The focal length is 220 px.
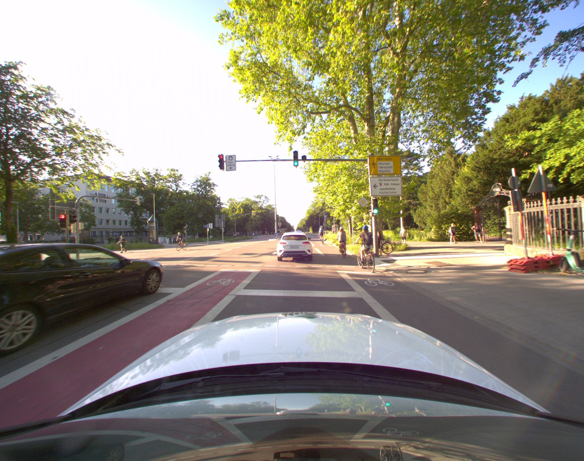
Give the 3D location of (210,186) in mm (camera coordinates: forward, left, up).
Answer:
(52454, 20558, 10114)

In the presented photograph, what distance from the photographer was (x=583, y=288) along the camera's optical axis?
457 cm

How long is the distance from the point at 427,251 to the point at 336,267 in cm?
701

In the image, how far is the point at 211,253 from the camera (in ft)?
52.9

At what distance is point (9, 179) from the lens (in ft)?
32.9

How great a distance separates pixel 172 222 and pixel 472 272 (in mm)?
53609

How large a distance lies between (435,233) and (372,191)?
15.3 meters

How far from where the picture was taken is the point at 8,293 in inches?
109

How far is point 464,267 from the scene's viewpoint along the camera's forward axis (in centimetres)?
736

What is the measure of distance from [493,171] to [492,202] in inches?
134

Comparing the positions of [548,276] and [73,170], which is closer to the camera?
[548,276]

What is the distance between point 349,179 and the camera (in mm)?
14003

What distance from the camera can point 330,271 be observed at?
824 cm

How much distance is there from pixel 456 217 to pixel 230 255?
20.7 metres

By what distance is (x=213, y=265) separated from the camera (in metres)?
10.3

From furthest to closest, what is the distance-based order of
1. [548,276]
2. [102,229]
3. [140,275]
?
[102,229], [548,276], [140,275]

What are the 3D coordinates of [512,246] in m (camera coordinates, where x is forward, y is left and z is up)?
(9.34, -9.24, -0.71)

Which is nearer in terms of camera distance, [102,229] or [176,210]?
[176,210]

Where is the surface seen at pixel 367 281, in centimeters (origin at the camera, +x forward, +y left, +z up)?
(675, -220, -158)

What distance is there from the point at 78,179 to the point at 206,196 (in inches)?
1711

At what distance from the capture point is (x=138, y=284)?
17.1 ft

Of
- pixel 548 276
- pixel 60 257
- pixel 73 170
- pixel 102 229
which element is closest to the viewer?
pixel 60 257

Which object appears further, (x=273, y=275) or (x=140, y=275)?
(x=273, y=275)
